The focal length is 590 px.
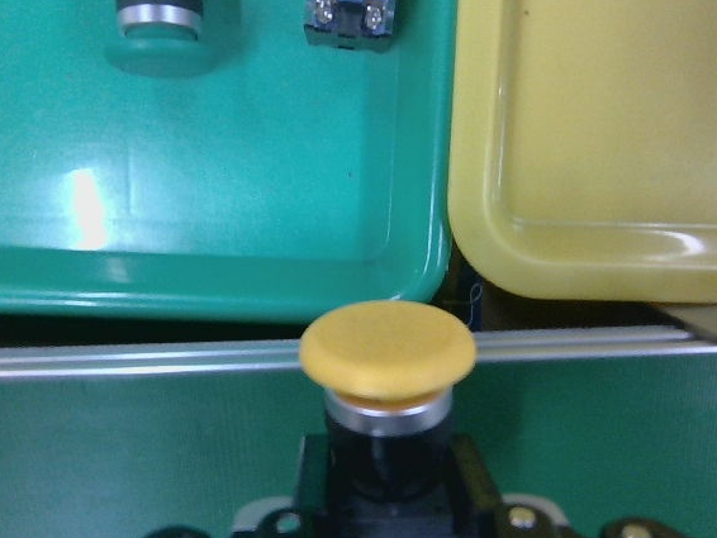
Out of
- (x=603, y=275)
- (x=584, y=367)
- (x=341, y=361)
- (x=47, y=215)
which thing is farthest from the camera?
(x=47, y=215)

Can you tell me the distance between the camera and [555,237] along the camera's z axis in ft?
0.751

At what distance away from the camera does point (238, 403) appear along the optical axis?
182mm

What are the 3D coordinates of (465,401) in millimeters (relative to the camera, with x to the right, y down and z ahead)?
(33, 41, 182)

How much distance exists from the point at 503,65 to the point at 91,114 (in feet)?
0.520

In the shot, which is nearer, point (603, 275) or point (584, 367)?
point (584, 367)

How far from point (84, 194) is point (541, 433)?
0.193m

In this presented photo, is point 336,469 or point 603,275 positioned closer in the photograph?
point 336,469

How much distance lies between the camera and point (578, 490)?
0.190 metres

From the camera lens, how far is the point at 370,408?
0.127 m

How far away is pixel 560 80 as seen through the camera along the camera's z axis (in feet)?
0.749

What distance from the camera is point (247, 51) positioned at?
0.743 ft

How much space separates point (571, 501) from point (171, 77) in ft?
0.684

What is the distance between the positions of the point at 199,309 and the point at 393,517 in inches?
4.72

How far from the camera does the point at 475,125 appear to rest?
20.5 cm

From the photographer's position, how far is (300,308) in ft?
0.724

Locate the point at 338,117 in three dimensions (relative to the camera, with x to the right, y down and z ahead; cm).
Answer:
(-0.8, -6.0, 23.1)

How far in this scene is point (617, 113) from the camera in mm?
231

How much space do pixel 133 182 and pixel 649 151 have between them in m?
0.206

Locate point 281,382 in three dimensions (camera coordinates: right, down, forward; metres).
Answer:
(-0.023, 0.035, 0.180)

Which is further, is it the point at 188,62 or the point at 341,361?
the point at 188,62

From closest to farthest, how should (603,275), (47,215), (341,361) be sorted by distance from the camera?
(341,361) → (603,275) → (47,215)

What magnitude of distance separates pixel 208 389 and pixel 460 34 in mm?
144
